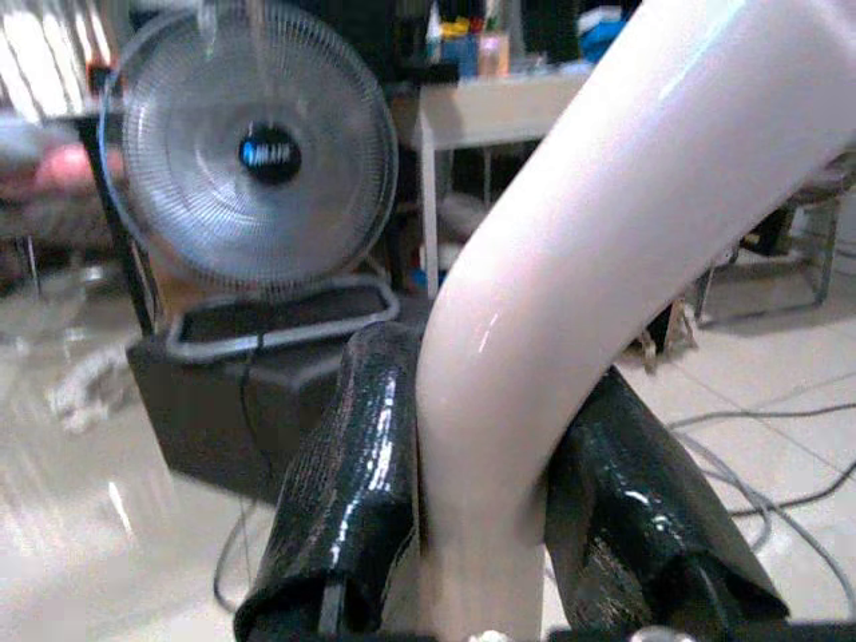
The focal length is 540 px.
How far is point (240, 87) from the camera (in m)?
0.790
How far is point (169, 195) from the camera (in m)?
0.782
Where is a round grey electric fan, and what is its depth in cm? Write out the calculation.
Location: (250, 130)
Edges: (111, 194), (397, 149)
Size in the image = sqrt((397 - 111)**2 + (194 - 149)**2) = 290 px
True size ~ 44.0 cm
Depth = focal length * true size / size in the image = 540 * 44.0 / 290 = 81.9 cm
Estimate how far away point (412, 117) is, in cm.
114.8
